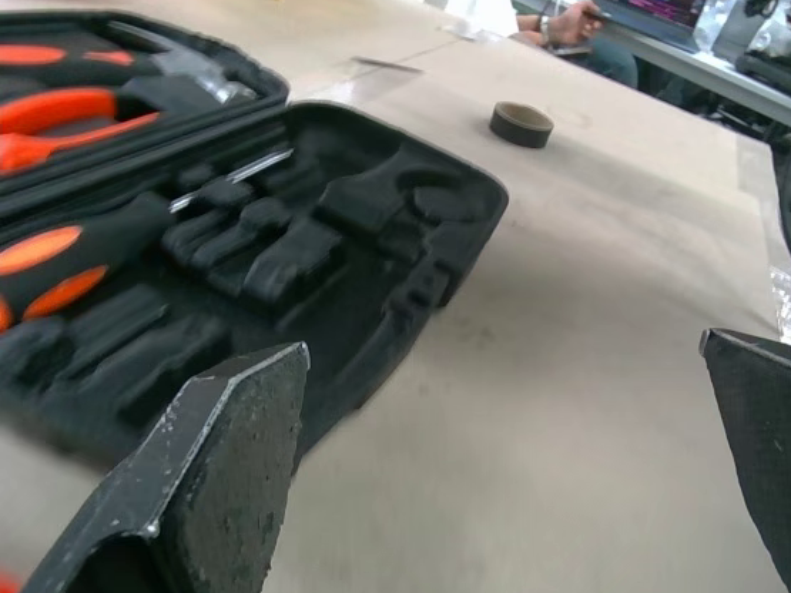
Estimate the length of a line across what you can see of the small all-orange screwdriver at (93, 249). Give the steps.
Actual span ≈ 2.3 cm
Edge pixels: (82, 219), (104, 278)
Span in pixels = sqrt((104 - 82)^2 + (278 - 219)^2) = 63 px
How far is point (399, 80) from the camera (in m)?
0.478
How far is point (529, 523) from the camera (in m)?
0.185
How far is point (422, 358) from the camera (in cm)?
22.8
